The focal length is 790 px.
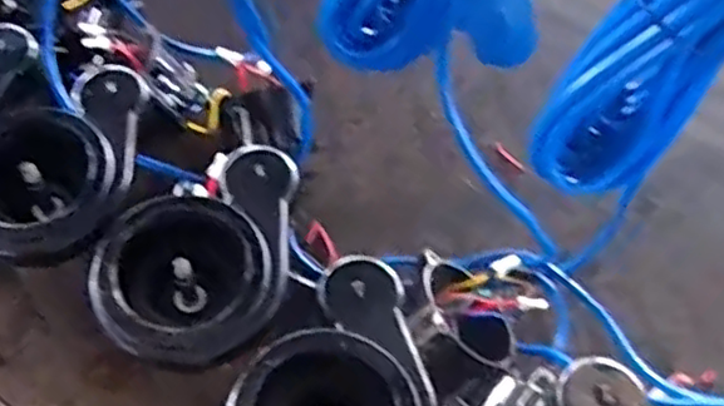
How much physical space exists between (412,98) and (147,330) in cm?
39.8

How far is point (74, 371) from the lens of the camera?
63.6 centimetres

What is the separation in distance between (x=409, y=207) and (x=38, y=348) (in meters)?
0.354

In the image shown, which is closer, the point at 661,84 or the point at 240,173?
the point at 661,84

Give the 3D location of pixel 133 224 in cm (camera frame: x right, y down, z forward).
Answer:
(-15.2, 1.5, 51.5)

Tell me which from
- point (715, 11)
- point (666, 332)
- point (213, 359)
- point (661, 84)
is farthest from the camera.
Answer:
point (666, 332)

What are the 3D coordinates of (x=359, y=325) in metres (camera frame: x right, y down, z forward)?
(-0.002, 0.076, 0.493)

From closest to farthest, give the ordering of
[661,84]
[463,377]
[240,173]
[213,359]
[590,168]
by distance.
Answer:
1. [661,84]
2. [590,168]
3. [213,359]
4. [240,173]
5. [463,377]

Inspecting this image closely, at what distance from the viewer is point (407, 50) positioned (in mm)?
434

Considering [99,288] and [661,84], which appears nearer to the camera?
[661,84]

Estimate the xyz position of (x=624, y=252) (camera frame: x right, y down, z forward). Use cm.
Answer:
(23.4, 4.5, 72.9)

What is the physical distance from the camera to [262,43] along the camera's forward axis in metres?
0.562

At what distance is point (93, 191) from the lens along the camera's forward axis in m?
0.522

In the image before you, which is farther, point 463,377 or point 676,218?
point 676,218

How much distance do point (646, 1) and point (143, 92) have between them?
0.381m

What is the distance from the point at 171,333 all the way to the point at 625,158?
0.921 feet

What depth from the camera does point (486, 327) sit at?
0.631 metres

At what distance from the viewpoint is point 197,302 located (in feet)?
1.796

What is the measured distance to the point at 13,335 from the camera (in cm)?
64.5

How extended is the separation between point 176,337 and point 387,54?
0.214m

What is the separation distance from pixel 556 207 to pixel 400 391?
13.03 inches

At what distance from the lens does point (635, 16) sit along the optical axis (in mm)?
327

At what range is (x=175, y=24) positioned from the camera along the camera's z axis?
3.255ft
